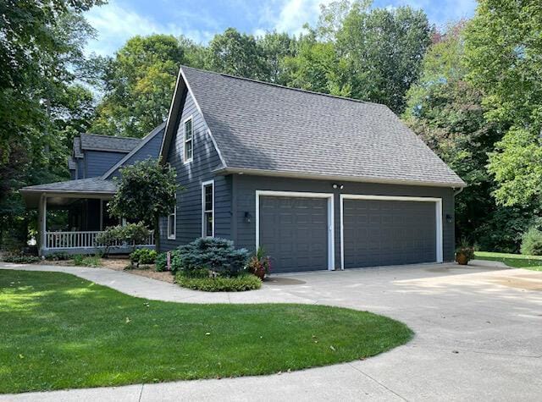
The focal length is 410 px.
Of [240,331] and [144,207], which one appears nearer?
[240,331]

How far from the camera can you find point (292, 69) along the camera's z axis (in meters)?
37.0

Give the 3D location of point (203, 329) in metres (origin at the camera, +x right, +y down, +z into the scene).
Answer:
(-0.88, 1.68, 5.35)

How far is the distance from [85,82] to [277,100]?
2448 cm

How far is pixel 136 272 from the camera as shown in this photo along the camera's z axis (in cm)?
1201

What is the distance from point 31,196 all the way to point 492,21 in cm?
1957

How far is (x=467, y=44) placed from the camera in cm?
1683

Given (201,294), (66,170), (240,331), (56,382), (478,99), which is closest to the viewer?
(56,382)

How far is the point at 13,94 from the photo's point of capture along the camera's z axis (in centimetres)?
962

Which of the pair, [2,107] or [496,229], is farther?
[496,229]

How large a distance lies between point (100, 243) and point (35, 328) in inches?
457

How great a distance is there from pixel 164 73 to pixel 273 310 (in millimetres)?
32210

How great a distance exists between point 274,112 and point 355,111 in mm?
4246

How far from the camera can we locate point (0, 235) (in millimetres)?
24859

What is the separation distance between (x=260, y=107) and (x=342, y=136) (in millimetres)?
3033

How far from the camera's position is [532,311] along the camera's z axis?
684cm

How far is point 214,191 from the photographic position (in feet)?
39.5

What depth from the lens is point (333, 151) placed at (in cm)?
1323

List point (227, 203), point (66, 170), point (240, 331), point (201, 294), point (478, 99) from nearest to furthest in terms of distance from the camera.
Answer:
point (240, 331) → point (201, 294) → point (227, 203) → point (478, 99) → point (66, 170)

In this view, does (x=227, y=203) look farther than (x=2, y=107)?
Yes

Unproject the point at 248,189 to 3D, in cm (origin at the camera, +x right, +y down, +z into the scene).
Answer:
(-61, -32, 1112)

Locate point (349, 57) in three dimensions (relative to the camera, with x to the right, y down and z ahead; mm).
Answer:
(6396, -11754, 33531)

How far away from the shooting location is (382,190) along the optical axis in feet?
43.8
